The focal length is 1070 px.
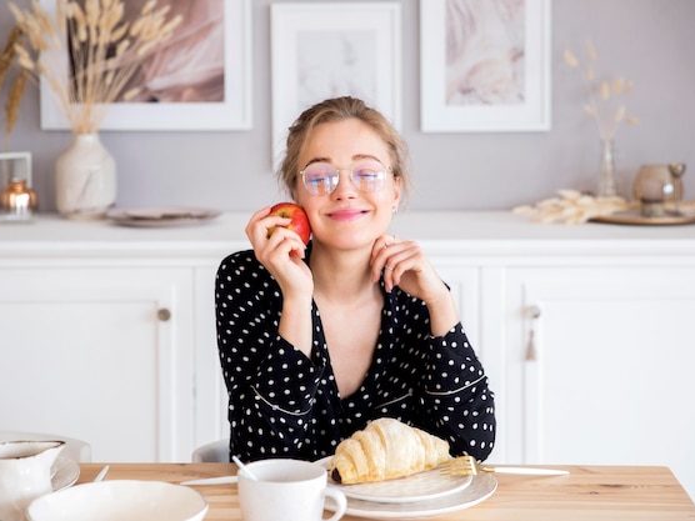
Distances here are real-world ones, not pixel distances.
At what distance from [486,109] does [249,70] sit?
707mm

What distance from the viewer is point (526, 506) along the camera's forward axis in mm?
1275

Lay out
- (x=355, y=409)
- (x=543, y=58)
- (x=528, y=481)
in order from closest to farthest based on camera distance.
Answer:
(x=528, y=481) < (x=355, y=409) < (x=543, y=58)

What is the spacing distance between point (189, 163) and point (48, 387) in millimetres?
838

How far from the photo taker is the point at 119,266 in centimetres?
267

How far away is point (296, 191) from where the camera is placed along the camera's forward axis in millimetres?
1855

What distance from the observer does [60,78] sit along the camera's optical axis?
3142mm

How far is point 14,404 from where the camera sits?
271 cm

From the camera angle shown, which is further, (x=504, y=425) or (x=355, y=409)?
(x=504, y=425)

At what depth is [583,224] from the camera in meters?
2.86

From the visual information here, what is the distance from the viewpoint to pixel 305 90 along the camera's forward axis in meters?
3.13

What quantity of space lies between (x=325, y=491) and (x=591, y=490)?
1.41 ft

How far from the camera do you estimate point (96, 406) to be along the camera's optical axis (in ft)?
8.86

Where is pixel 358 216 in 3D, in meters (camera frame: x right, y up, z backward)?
(0.02, 0.07, -1.74)

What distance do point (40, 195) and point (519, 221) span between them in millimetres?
1434

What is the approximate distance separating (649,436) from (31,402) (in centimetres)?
156

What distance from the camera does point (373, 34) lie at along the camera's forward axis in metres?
3.12

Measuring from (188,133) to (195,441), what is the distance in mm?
978

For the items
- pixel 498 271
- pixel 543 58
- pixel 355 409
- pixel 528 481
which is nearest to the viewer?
pixel 528 481

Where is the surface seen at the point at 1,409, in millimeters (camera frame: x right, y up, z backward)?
(-876, -377, -2714)

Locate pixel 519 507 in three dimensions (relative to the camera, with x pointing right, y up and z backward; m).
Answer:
(0.20, -0.29, -1.27)

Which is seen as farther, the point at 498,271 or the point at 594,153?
the point at 594,153

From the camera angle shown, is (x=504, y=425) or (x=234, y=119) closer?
(x=504, y=425)
